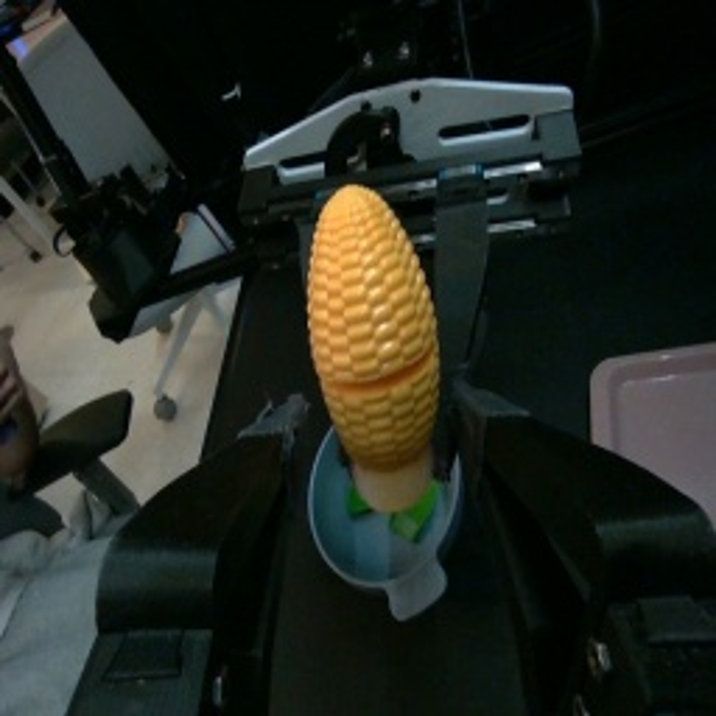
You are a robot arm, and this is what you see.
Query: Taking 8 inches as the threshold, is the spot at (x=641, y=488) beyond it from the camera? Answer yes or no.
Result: No.
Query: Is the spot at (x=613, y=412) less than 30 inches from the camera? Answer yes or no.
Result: Yes.
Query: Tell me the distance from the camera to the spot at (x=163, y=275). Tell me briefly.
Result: 28.7 inches from the camera.
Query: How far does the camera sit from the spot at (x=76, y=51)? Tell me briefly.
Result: About 59.5 inches.
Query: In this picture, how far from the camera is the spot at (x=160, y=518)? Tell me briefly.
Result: Approximately 3.2 inches.
